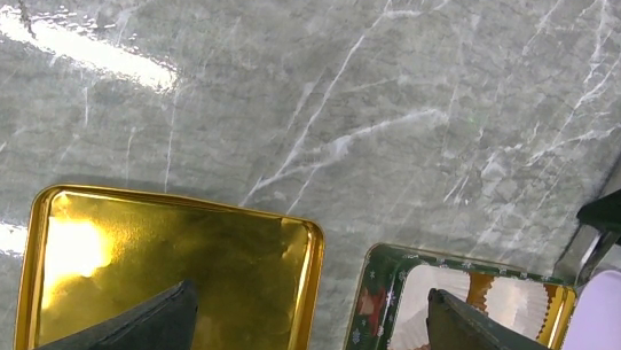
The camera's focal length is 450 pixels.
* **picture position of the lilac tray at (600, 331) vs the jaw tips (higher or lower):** Lower.
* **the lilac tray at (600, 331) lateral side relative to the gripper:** Right.
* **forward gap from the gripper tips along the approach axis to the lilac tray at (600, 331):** 14.6cm.
